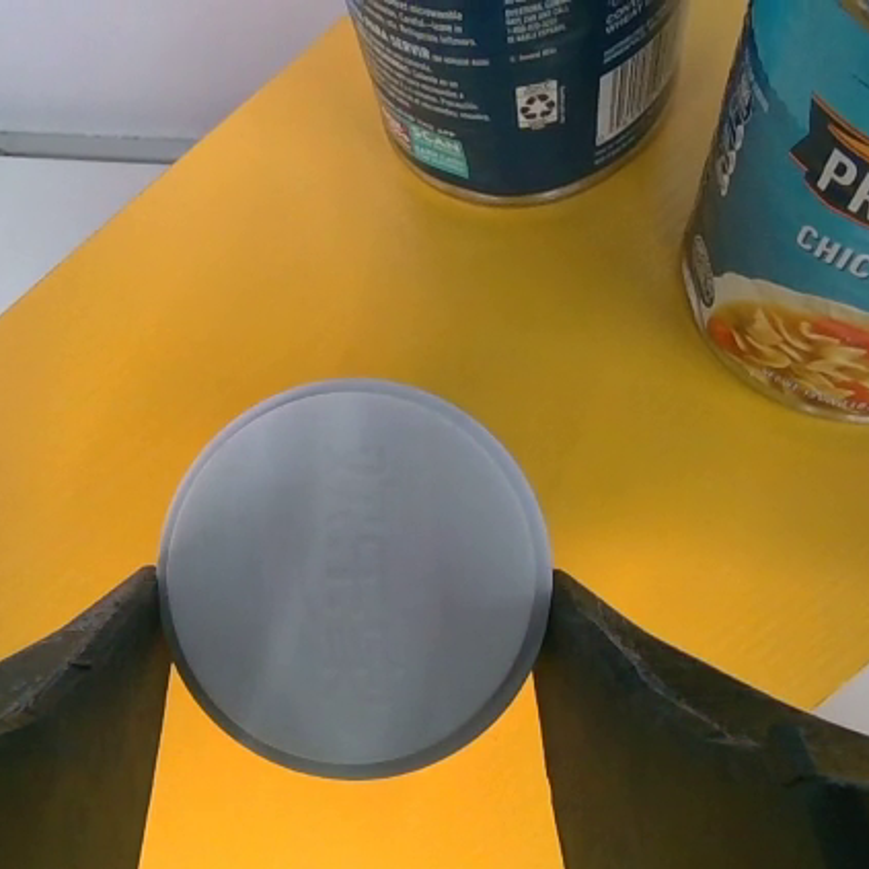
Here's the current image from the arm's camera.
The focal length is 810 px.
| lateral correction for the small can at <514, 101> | right |
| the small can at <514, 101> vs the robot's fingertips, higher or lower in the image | higher |
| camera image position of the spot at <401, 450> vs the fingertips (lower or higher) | higher |
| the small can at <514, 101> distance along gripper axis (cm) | 10.4 |
